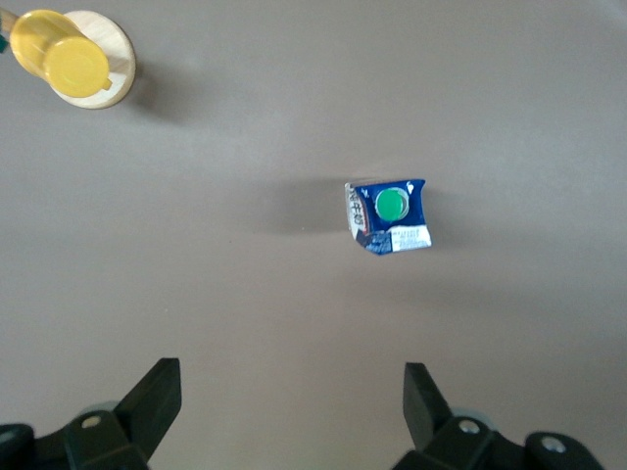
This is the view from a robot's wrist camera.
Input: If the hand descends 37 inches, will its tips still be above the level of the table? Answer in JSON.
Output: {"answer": false}
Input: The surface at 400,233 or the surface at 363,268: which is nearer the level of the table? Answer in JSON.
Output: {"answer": "surface at 363,268"}
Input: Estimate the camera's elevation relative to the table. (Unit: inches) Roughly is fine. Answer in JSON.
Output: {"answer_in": 23}
